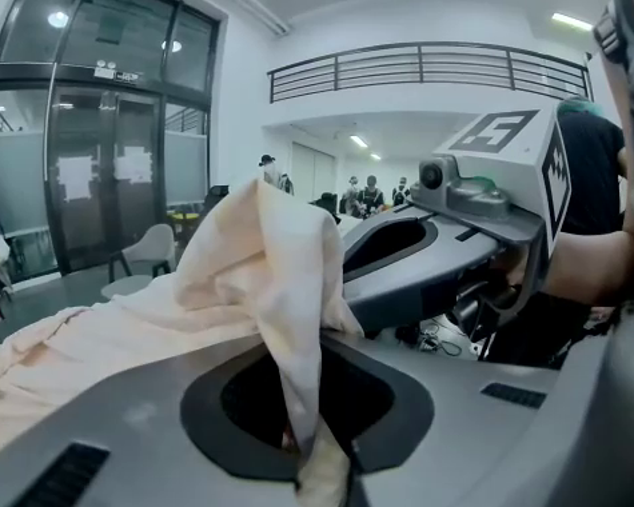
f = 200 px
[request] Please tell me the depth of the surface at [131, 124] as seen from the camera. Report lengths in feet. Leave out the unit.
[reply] 5.9
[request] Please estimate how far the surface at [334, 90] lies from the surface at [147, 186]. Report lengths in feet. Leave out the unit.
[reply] 11.9
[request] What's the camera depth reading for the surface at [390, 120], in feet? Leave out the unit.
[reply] 10.6
